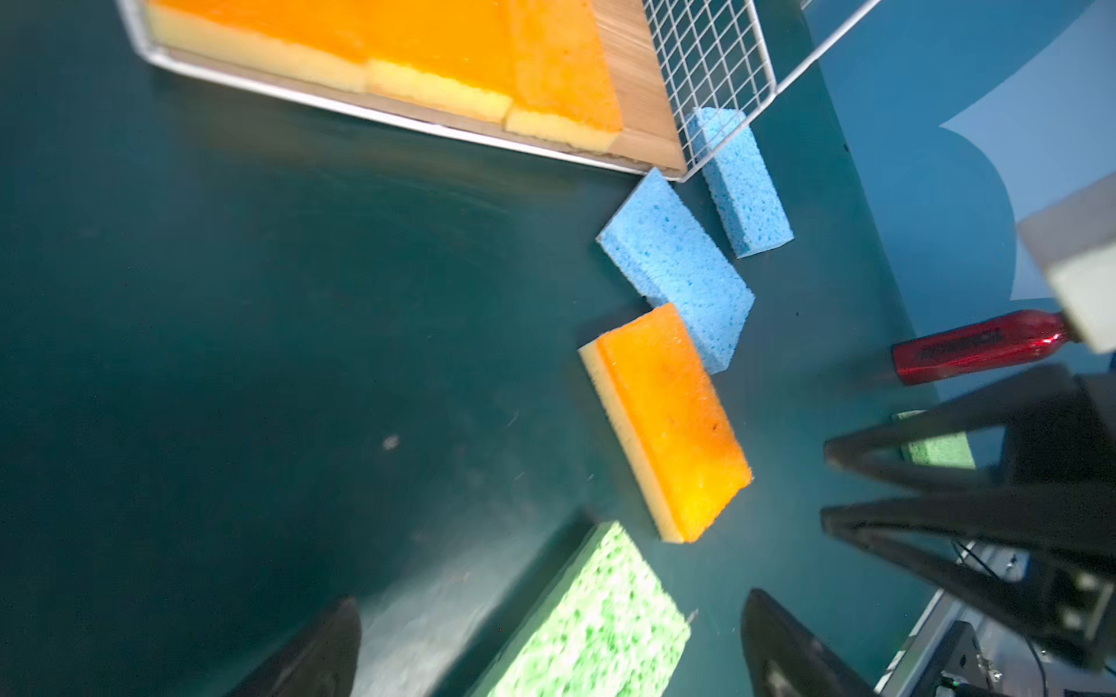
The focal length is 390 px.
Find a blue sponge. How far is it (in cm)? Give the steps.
Location: (653, 238)
Edges: (625, 202), (736, 345)
Apparent span = √((736 - 625)² + (345 - 202)²) = 181 px
Physical span ≈ 11.7 cm
Depth = focal length · physical span / apparent span = 390 · 11.7 / 181 = 25.2 cm
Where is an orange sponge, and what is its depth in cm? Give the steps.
Location: (672, 427)
Edges: (626, 324), (713, 520)
Apparent span = √((713 - 626)² + (520 - 324)²) = 214 px
Physical span ≈ 11.3 cm
Depth = focal length · physical span / apparent span = 390 · 11.3 / 214 = 20.6 cm
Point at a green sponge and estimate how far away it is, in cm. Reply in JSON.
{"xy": [598, 642], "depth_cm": 16.8}
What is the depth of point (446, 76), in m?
0.175
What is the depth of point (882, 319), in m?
0.437
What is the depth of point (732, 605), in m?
0.238
